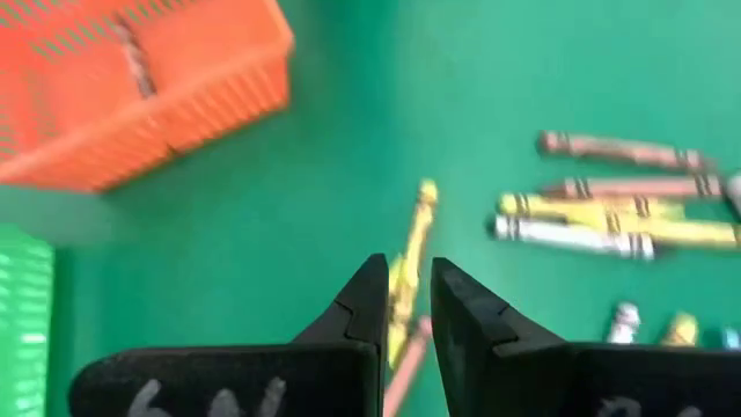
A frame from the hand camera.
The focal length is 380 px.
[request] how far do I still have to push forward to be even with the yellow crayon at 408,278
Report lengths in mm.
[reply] Still 68mm.
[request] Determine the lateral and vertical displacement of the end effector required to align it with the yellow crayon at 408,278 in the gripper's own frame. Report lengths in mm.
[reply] Shift 5mm to the right and 42mm down.
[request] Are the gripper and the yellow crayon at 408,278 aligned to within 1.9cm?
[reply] no
